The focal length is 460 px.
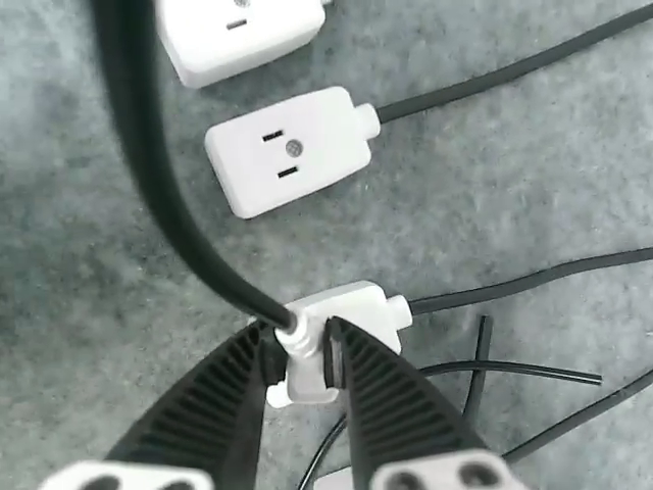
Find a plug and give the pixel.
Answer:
(306,373)

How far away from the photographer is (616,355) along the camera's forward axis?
0.674 feet

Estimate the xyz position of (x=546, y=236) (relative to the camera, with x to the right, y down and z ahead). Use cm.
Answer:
(8.8, -0.4, 19.4)

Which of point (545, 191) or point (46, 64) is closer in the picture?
point (46, 64)

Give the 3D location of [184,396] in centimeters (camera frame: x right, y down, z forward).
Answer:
(-3.0, 3.0, 9.1)

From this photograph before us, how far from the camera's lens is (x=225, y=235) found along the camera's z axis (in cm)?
16.7

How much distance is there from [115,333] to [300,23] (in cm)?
12.2

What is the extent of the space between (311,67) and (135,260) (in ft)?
0.307

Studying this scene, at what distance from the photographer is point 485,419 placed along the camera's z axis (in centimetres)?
19.4

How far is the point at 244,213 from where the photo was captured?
15.0 cm

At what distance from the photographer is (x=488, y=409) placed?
0.636 ft

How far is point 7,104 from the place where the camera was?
0.150 meters

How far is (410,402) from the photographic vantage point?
9.4cm

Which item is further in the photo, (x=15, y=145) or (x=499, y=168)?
(x=499, y=168)

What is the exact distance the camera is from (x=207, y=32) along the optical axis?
140 millimetres

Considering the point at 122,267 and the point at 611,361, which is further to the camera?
the point at 611,361

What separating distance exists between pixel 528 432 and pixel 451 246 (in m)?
0.088

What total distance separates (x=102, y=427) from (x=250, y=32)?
0.143 m
